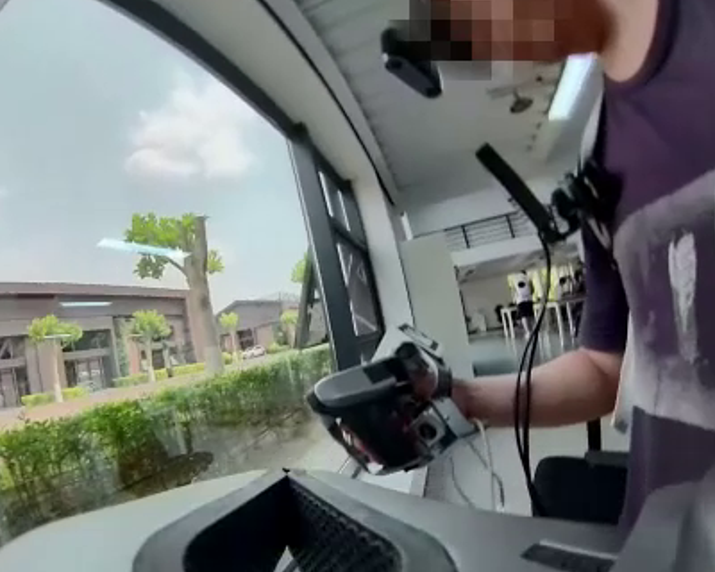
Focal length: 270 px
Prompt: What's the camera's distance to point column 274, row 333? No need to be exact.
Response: That's 95 cm.

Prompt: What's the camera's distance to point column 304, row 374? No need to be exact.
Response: That's 107 cm.

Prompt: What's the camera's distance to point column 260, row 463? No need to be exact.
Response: That's 70 cm.

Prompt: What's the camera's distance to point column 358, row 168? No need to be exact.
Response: That's 212 cm.

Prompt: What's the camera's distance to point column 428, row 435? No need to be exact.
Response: That's 25 cm.

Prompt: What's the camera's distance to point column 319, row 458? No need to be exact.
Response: That's 100 cm.

